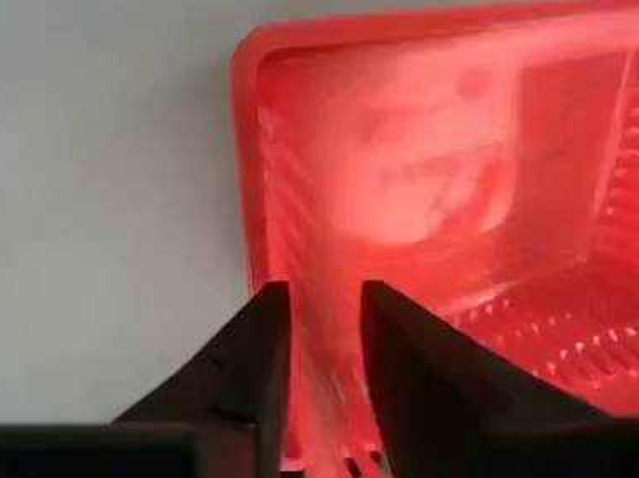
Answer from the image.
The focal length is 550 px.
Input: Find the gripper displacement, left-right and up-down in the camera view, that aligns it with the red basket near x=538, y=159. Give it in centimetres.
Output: 7.0 cm right and 1.1 cm up
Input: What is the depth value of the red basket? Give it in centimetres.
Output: 17.6 cm
